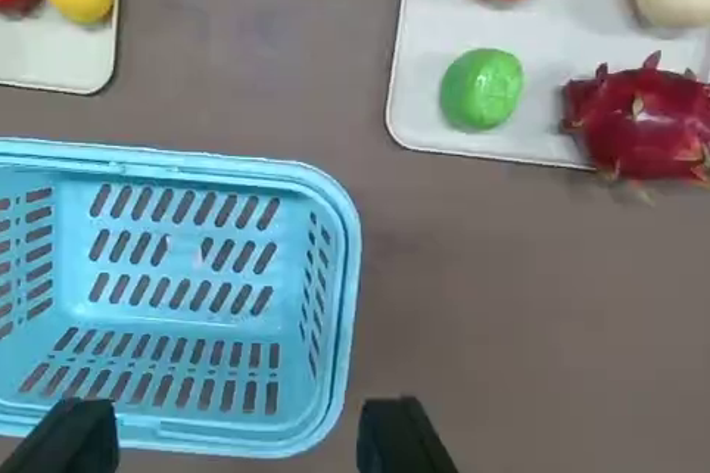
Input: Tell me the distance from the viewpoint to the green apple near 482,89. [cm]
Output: 49.2 cm
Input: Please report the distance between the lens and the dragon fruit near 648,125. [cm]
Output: 47.6 cm
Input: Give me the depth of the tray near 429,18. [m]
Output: 0.542 m
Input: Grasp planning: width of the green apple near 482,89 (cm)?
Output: 7.4 cm
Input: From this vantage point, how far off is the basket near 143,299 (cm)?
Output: 61.2 cm
